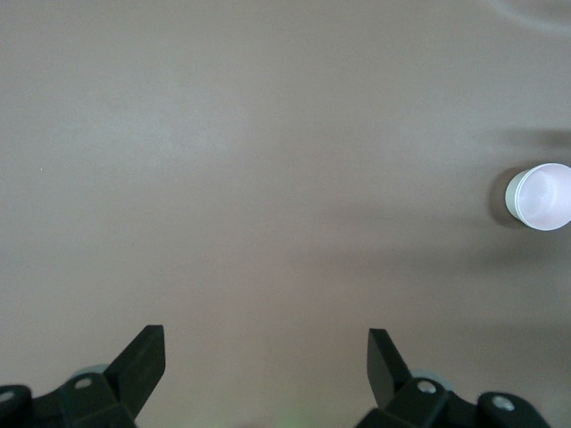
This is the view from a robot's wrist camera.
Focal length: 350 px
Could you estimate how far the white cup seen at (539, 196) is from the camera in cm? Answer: 64.2 cm.
